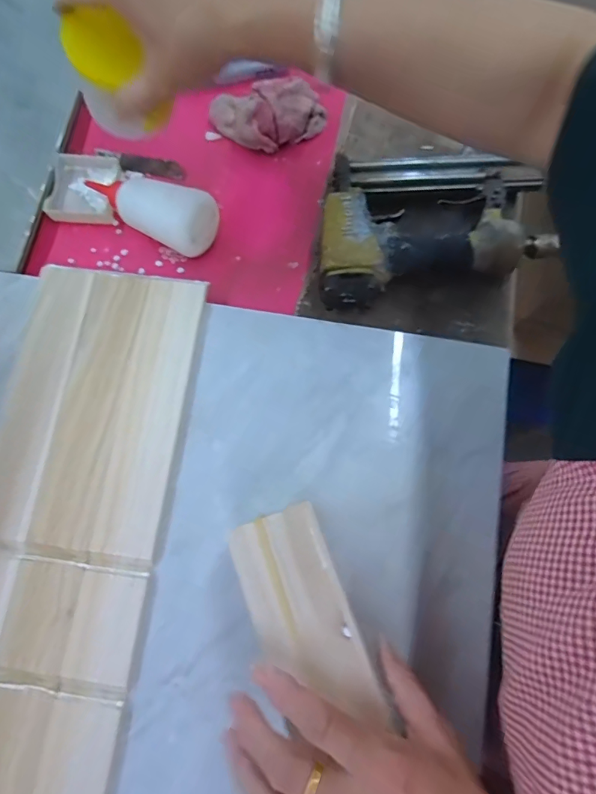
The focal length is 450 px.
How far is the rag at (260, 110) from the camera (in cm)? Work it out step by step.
Opposite edges: (216, 132), (318, 94)
True size ≈ 12.1 cm
Apparent size = √((318 − 216)² + (132 − 94)²) = 109 px
Distance = focal length × true size ÷ apparent size = 450 × 12.1 ÷ 109 = 50.0 cm
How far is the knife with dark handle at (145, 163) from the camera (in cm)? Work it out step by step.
Opposite edges: (95, 154), (184, 169)
True size ≈ 10.3 cm
Apparent size = √((184 − 95)² + (169 − 154)²) = 90 px
Distance = focal length × true size ÷ apparent size = 450 × 10.3 ÷ 90 = 51.5 cm
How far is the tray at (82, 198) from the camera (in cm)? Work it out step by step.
Opposite edges: (42, 209), (112, 209)
True size ≈ 7.9 cm
Apparent size = 112 − 42 = 70 px
Distance = focal length × true size ÷ apparent size = 450 × 7.9 ÷ 70 = 50.8 cm
